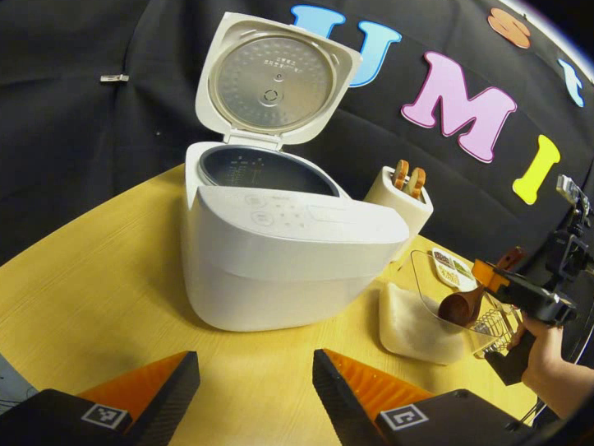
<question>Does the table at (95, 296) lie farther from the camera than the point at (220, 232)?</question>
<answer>Yes.</answer>
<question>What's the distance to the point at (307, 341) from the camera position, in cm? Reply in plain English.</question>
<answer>The range from the camera to the point at (307, 341) is 30.6 cm.</answer>
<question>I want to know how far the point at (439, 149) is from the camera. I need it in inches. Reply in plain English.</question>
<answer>The camera is separated from the point at (439, 149) by 27.2 in.</answer>
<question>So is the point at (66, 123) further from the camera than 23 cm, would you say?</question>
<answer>Yes.</answer>
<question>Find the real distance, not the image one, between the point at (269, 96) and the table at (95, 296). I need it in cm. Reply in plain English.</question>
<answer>From the point at (269, 96) to the table at (95, 296) it is 41.6 cm.</answer>
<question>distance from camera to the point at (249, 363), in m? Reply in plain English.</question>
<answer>Measured from the camera, the point at (249, 363) is 0.251 m away.</answer>
